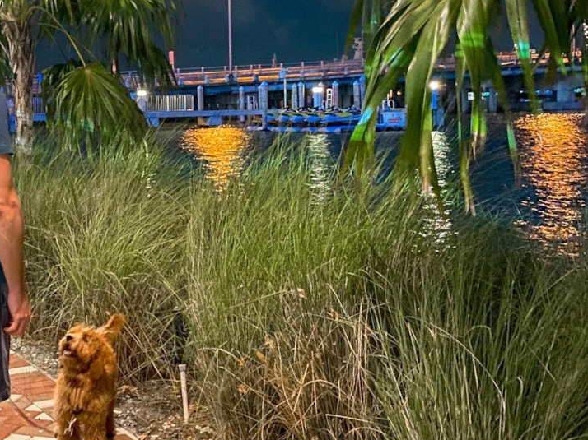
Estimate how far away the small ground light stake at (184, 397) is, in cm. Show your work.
Edges: (181, 364), (186, 424)
Actual size: about 28.8 cm
Apparent size = sqrt((186 - 181)^2 + (424 - 364)^2) = 60 px
Focal length: about 830 px
Distance = focal length * actual size / apparent size = 830 * 28.8 / 60 = 398.4 cm
